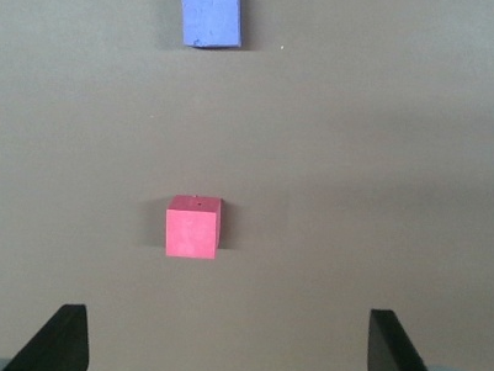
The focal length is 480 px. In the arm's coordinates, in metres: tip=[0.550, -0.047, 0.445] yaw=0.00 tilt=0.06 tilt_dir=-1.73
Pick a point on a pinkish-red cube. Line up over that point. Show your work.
Pinkish-red cube: at (194, 227)
Going straight down, the gripper lands at: (254, 151)
Error right in the picture ≈ -0.073 m
Error up in the picture ≈ -0.082 m
Picture right, in the arm's axes = (cos(yaw), sin(yaw)) = (cos(0.00), sin(0.00)) = (1.000, 0.000)
Picture up, in the arm's axes = (-sin(yaw), cos(yaw)) = (0.000, 1.000)
Move = error right × picture right + error up × picture up = -0.073 × (1.000, 0.000) + (-0.082) × (0.000, 1.000) = (-0.073, -0.082) m
Target = tip + move = (0.550, -0.047) + (-0.073, -0.082) = (0.477, -0.129) m
Length of the move = √((-0.073)² + (-0.082)²) = 0.110 m
Lined up before moving (within 0.02 m)? 0.110 ≥ 0.02, so no
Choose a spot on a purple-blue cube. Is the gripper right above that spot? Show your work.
Purple-blue cube: at (212, 19)
Going straight down, the gripper lands at: (254, 151)
Error right in the picture ≈ -0.042 m
Error up in the picture ≈ 0.157 m
Picture right, in the arm's axes = (cos(yaw), sin(yaw)) = (cos(0.00), sin(0.00)) = (1.000, 0.000)
Picture up, in the arm's axes = (-sin(yaw), cos(yaw)) = (0.000, 1.000)
Move = error right × picture right + error up × picture up = -0.042 × (1.000, 0.000) + 0.157 × (0.000, 1.000) = (-0.042, 0.157) m
Target = tip + move = (0.550, -0.047) + (-0.042, 0.157) = (0.508, 0.110) m
Length of the move = √((-0.042)² + 0.157²) = 0.163 m
Lined up (within 0.02 m)? 0.163 ≥ 0.02, so no
